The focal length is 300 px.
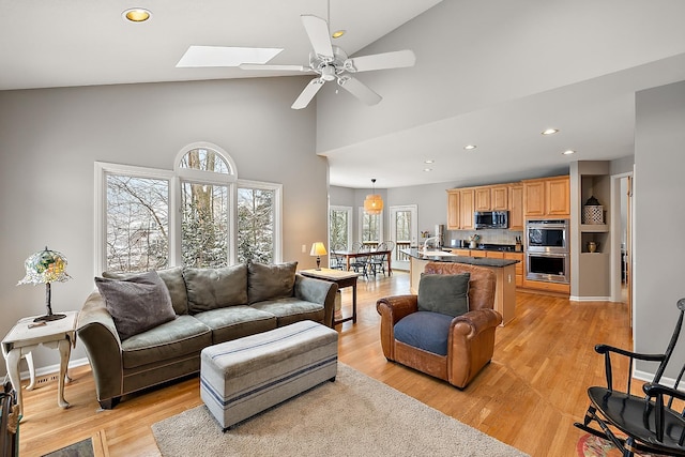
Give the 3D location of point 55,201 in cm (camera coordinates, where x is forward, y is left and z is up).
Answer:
(288, 272, 25)

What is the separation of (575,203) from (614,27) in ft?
13.4

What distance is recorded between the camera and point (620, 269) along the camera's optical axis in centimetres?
550

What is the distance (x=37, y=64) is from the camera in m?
2.38

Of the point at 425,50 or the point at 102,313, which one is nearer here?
the point at 102,313

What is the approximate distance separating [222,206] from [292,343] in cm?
239

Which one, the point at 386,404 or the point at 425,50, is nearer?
the point at 386,404

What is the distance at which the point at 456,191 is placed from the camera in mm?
7652

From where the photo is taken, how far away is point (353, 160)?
5527mm

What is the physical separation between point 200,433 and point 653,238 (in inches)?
158

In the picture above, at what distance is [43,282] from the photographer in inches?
95.3

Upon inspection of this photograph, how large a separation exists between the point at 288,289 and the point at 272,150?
6.77 ft

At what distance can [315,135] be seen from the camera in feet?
16.5

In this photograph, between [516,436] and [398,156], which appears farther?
[398,156]

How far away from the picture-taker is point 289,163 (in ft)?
15.5

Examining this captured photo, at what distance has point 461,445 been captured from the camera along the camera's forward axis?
191cm

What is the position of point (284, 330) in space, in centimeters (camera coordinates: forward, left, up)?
(272, 52, -91)

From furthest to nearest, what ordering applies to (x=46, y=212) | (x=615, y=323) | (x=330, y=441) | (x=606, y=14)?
(x=615, y=323)
(x=46, y=212)
(x=606, y=14)
(x=330, y=441)

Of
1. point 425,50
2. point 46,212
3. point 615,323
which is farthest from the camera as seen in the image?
point 615,323

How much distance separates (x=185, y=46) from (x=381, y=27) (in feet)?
7.68

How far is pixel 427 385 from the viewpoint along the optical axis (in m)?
2.64

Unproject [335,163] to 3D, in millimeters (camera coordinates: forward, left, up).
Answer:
(5828, 134, 1254)

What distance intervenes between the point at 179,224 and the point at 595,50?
14.4 ft
